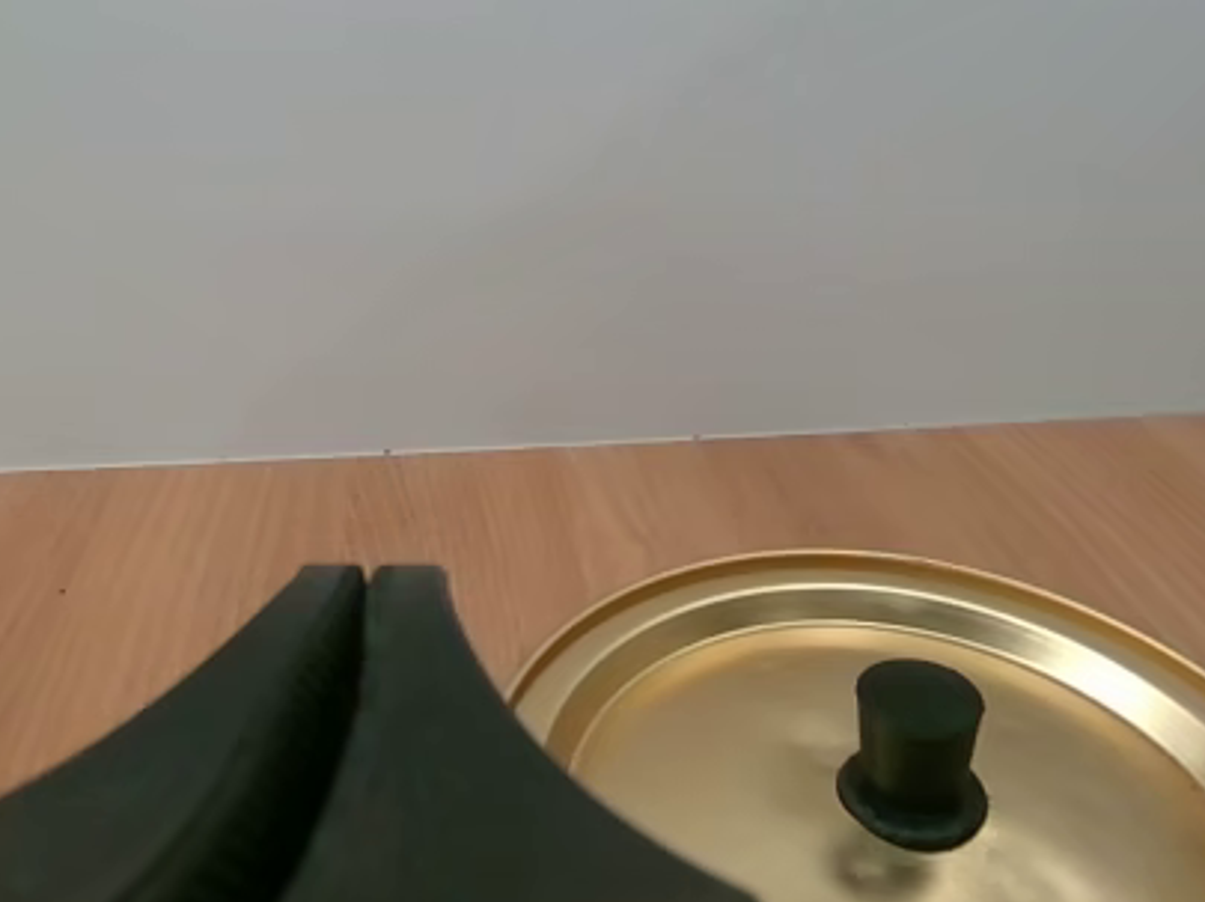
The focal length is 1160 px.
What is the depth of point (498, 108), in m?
0.453
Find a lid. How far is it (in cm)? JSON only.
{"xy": [1135, 864], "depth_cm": 21.3}
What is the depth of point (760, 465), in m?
0.496
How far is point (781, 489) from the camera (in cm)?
48.0
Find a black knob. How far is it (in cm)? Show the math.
Location: (908, 787)
Endpoints: (913, 662), (913, 849)
Size in pixels = 849 - 662 = 187 px
Actual size ≈ 3.3 cm
Depth = focal length × actual size / size in pixels = 1160 × 3.3 / 187 = 20.5 cm
